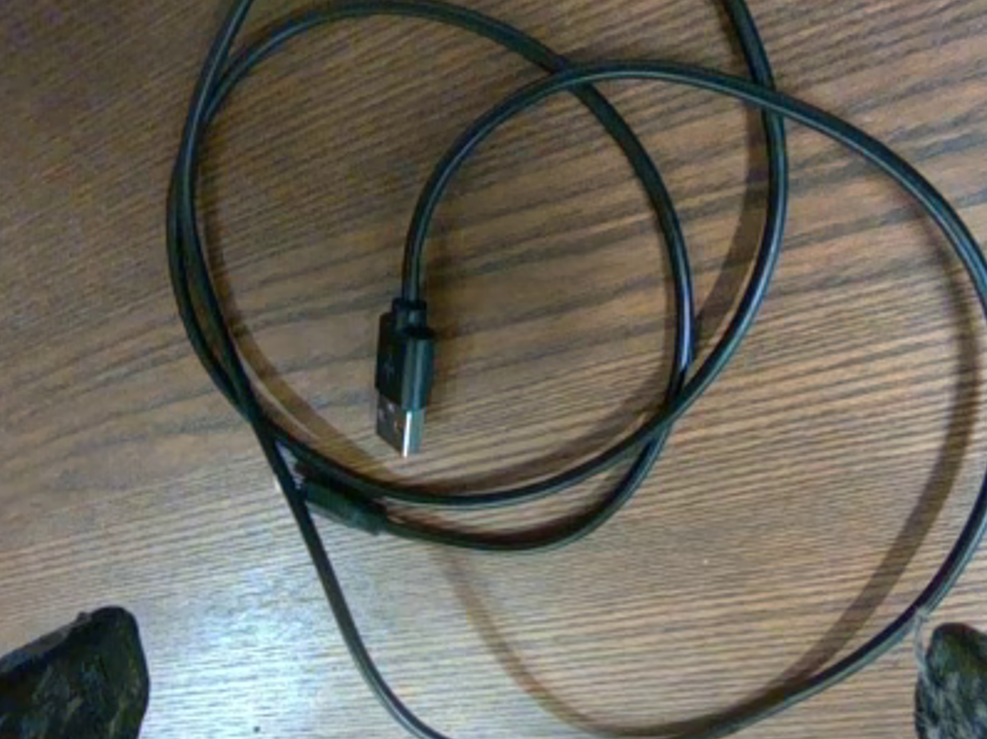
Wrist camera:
Getting the fingertips onto the small plug at (405, 350) requires moving 2.8 cm left, 0.3 cm up and 8.3 cm forward.
